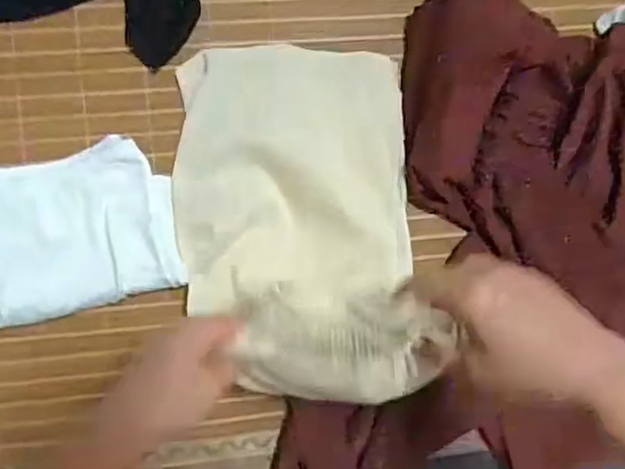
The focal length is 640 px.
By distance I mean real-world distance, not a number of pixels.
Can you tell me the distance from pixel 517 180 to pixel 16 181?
461 millimetres

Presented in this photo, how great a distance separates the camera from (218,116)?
60.2 cm

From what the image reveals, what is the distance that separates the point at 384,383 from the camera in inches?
18.23

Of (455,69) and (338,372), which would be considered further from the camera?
(455,69)

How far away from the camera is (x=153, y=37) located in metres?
0.601

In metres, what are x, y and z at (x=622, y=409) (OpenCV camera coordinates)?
(0.164, 0.092, 0.341)

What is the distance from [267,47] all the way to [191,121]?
0.102 metres

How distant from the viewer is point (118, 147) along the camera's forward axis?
591 millimetres

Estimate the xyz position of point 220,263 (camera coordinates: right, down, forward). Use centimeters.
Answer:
(-8.6, 2.7, 59.9)

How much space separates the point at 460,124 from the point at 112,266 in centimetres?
35.3

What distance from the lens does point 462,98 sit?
60.7 centimetres

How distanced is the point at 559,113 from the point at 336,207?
0.744 ft

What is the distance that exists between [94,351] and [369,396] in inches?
11.56

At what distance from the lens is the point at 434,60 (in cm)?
61.1

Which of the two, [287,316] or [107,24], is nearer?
[287,316]

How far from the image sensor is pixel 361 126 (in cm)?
62.9

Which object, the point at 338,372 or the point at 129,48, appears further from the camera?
the point at 129,48

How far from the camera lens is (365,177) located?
629 mm

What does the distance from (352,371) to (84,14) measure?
1.353 feet

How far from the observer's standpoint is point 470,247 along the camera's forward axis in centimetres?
62.8

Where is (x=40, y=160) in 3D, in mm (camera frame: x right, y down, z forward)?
(-258, -70, 602)
